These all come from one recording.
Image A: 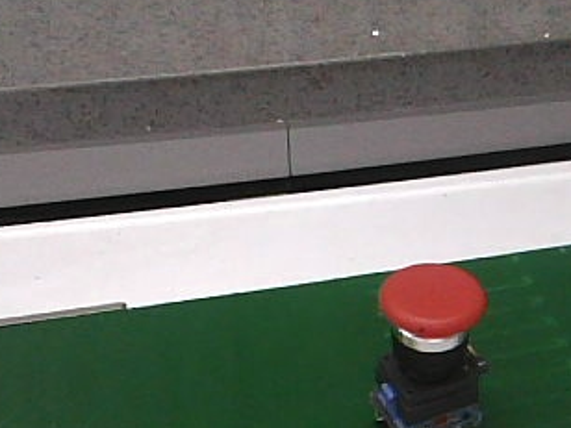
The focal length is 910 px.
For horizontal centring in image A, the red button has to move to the left.
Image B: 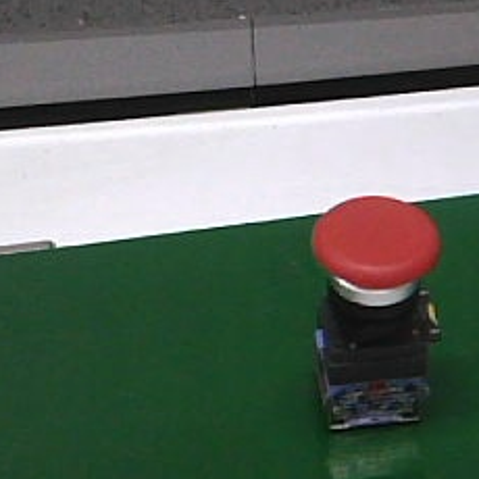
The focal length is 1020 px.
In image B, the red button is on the right.
